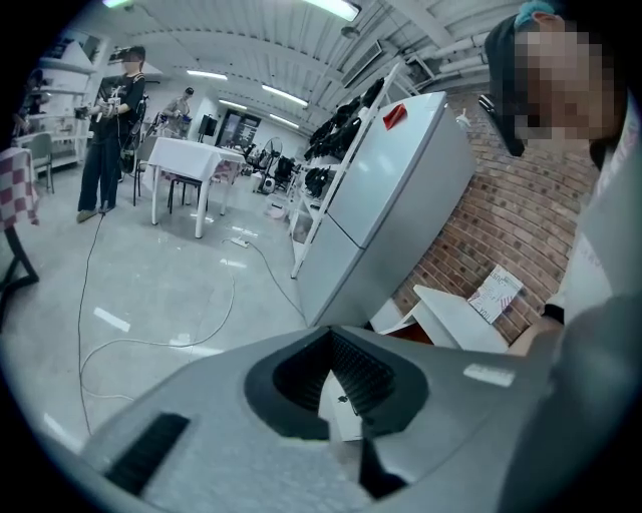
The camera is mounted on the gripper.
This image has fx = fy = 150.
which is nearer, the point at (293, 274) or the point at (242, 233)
point at (293, 274)
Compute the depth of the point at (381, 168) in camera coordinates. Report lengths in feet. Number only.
2
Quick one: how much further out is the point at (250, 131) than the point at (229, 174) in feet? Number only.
8
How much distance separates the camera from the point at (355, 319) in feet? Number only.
4
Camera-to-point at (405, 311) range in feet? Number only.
3
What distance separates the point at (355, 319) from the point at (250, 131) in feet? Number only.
20
